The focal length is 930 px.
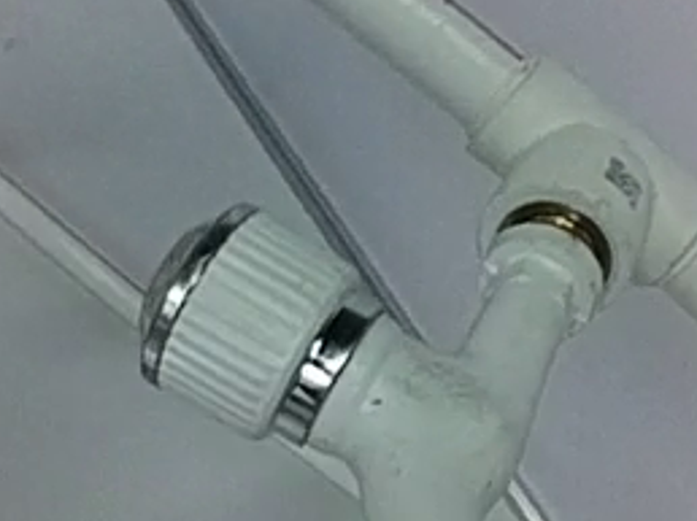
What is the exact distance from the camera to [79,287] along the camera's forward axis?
24.68 inches

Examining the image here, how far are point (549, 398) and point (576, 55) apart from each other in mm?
273

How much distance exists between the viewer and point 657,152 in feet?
0.753

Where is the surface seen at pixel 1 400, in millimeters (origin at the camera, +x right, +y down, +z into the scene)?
(-213, 85, 540)

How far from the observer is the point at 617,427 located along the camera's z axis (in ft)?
2.286

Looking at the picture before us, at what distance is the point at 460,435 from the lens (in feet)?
0.530

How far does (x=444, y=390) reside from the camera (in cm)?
16.5

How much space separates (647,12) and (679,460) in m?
0.335

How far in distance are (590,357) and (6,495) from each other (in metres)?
0.439

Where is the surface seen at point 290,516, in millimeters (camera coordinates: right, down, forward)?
(-39, 169, 600)

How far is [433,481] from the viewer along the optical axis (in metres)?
0.157

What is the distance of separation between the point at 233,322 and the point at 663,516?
0.617 meters

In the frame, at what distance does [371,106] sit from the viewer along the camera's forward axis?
806mm

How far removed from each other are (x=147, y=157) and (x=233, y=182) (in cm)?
8.0

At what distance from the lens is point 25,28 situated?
2.525 feet

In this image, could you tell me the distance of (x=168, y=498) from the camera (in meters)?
0.562

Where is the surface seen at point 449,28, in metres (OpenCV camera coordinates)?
(0.026, -0.059, 0.232)
